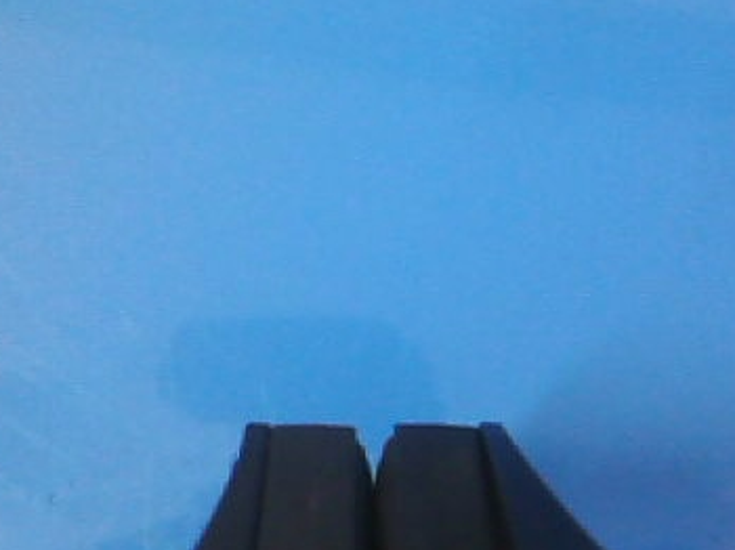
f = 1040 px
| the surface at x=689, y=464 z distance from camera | 15.9 cm. |
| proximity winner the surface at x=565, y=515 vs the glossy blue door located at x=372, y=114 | The surface at x=565, y=515. |
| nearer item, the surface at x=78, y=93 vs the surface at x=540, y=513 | The surface at x=540, y=513. |
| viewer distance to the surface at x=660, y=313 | 16.8 cm. |
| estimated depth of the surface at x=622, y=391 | 16.3 cm. |
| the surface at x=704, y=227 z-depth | 17.3 cm. |
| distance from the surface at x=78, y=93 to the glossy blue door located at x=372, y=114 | 5.3 cm. |
